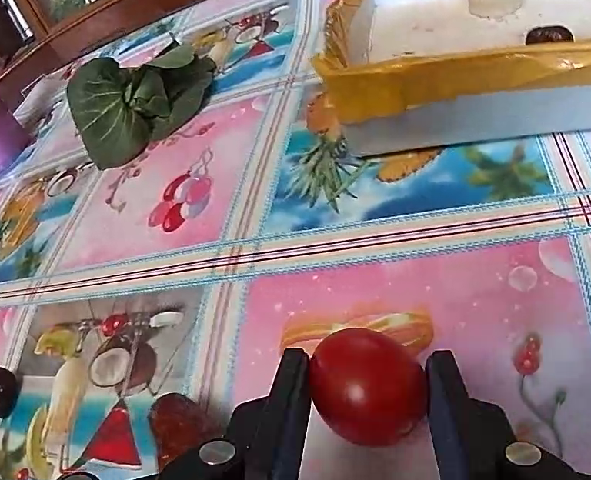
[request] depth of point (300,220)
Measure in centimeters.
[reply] It's about 20.6 centimeters away.
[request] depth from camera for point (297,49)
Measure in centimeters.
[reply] I'd say 33.0 centimeters.
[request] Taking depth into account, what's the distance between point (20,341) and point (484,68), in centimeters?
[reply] They're about 27.1 centimeters apart.
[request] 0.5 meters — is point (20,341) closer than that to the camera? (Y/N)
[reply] Y.
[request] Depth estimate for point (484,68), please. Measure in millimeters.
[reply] Around 159 millimeters.
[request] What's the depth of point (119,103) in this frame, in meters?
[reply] 0.312 meters, roughly.
